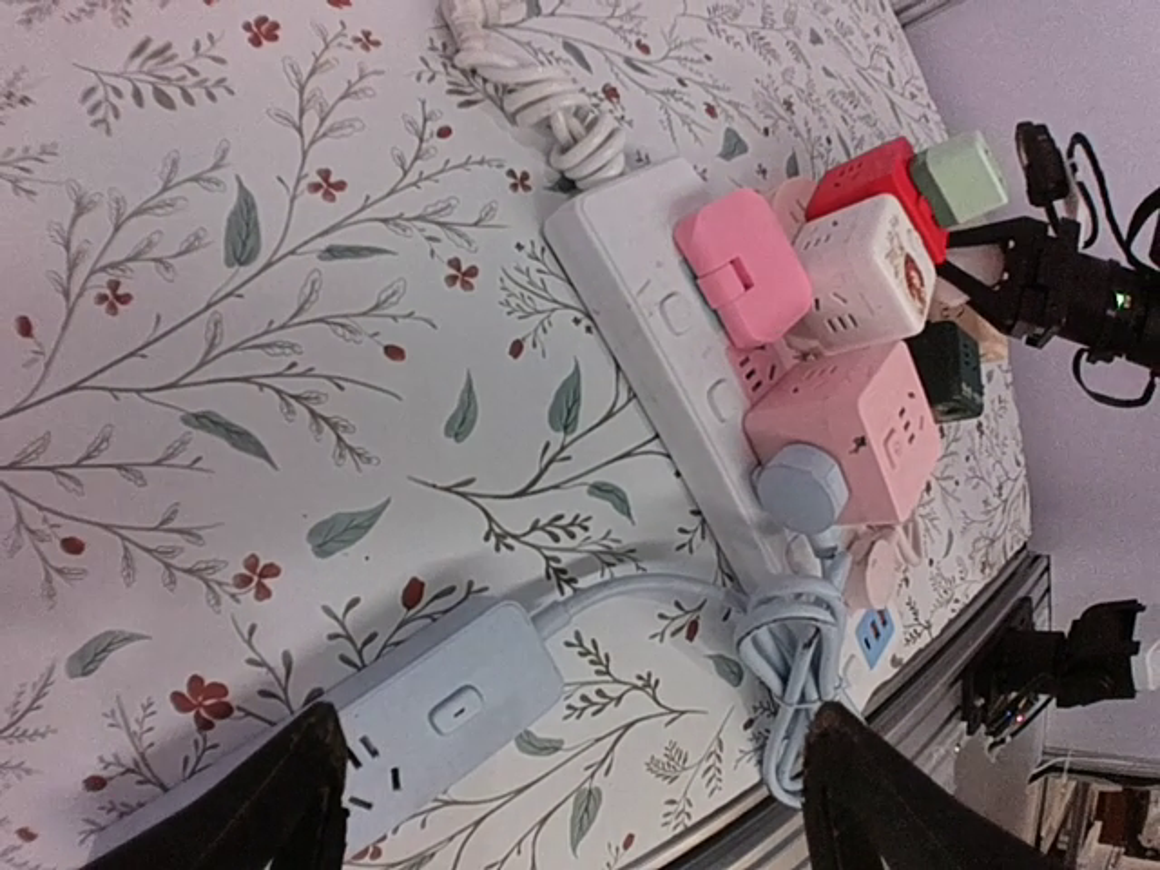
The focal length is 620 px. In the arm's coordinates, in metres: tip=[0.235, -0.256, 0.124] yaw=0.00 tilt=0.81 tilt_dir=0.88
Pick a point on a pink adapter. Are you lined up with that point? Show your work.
Pink adapter: pixel (860, 406)
Spot straight below the gripper: (374, 629)
Offset right in the image ≈ 0.147 m
Offset up in the image ≈ 0.078 m
Image right, in the arm's axes = (cos(yaw), sin(yaw)) = (cos(0.00), sin(0.00)) = (1.000, 0.000)
Image up, in the arm's axes = (-sin(yaw), cos(yaw)) = (0.000, 1.000)
Move = offset right * image right + offset up * image up = 0.147 * (1.000, 0.000) + 0.078 * (0.000, 1.000) = (0.147, 0.078) m
Goal = tip + move = (0.235, -0.256) + (0.147, 0.078) = (0.382, -0.178) m
Distance to move = sqrt(0.147^2 + 0.078^2) = 0.166 m
Lined up (within 0.02 m)? 0.166 >= 0.02, so no
